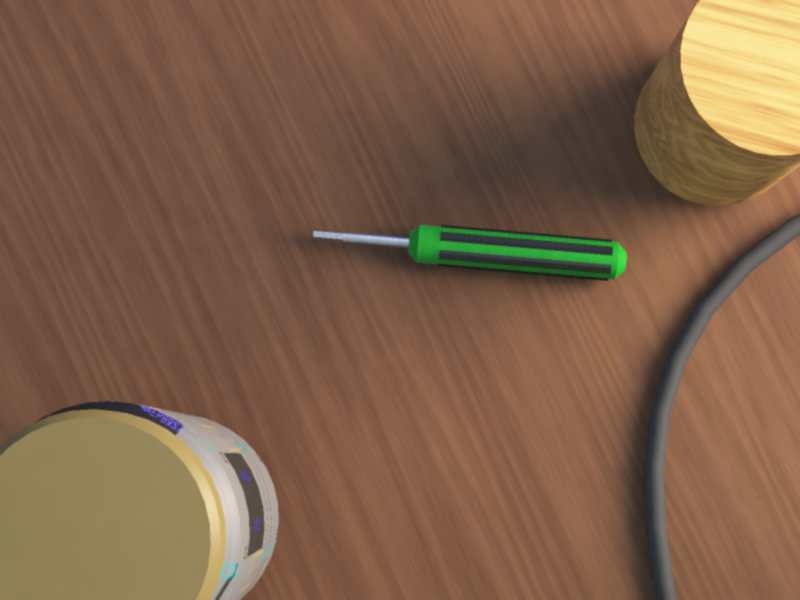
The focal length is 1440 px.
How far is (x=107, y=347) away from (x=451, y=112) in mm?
138

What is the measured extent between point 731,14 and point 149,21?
196 mm

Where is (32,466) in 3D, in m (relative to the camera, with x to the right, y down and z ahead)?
(-0.085, 0.039, 0.335)

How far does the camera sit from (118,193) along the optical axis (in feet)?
1.574

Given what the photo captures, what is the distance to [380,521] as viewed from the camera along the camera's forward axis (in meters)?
0.468

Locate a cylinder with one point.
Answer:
[725,102]

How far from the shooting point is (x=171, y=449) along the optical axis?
0.335 meters

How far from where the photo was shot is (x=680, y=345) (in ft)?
1.535

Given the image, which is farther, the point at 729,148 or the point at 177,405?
the point at 177,405

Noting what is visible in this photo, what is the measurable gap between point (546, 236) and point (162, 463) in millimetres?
179

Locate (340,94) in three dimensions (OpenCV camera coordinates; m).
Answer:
(-0.020, -0.069, 0.483)

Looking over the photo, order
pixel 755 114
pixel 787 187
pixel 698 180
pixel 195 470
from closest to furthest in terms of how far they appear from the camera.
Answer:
pixel 195 470 < pixel 755 114 < pixel 698 180 < pixel 787 187

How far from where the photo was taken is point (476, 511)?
1.536ft

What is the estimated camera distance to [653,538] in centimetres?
46.1

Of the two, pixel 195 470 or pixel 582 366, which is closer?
pixel 195 470

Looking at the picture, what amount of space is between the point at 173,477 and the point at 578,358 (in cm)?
18.0

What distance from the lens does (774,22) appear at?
0.403 metres

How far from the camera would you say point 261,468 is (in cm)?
44.8
